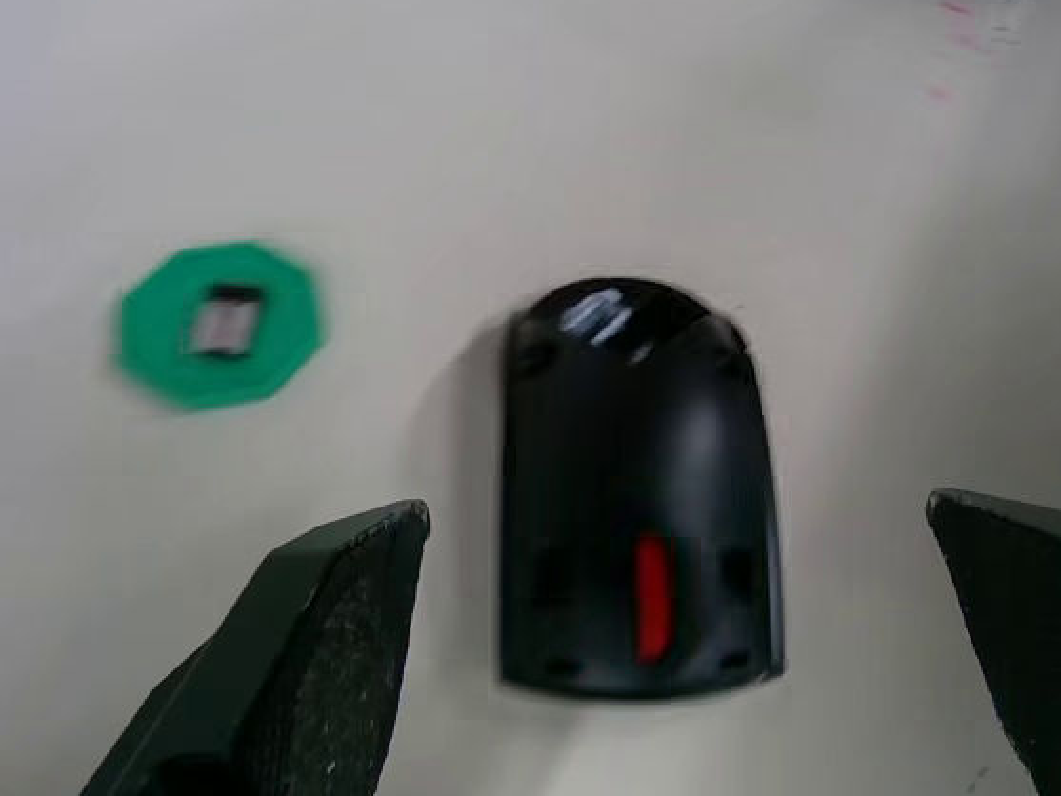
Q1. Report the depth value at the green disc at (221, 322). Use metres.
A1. 0.176 m

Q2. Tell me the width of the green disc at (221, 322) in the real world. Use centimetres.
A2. 4.6 cm

